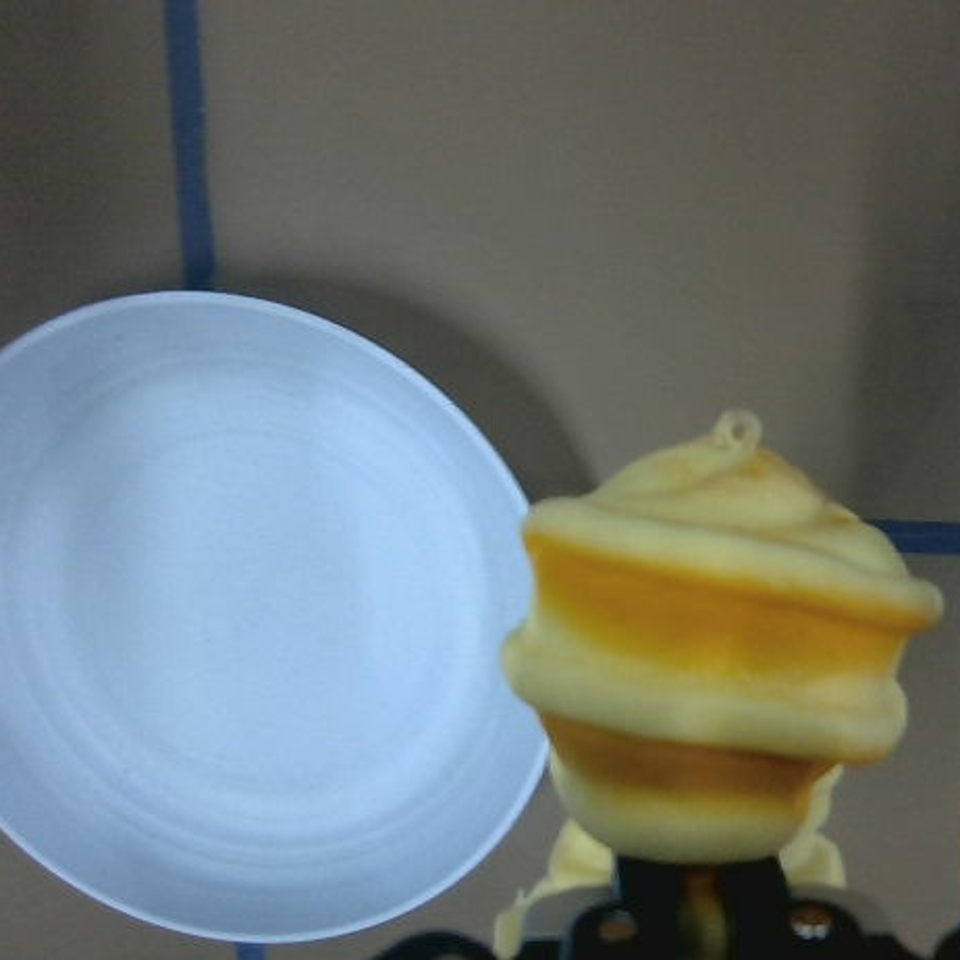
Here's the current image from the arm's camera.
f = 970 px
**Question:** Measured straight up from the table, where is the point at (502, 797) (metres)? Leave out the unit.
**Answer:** 0.023

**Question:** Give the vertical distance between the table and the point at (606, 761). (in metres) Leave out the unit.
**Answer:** 0.182

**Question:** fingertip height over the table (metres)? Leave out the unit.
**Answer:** 0.143

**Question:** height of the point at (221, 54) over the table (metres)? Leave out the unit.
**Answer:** 0.000

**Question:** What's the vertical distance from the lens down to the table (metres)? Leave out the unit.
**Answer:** 0.286

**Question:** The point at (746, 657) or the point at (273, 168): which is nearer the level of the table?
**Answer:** point at (273, 168)

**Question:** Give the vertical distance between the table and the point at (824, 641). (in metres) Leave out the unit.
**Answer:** 0.176

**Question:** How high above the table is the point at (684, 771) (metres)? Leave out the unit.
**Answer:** 0.183

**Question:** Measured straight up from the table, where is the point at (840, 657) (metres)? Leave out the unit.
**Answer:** 0.176

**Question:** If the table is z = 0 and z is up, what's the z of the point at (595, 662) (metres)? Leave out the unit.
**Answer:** 0.179

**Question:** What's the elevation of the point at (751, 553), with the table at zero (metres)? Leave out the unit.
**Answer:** 0.176

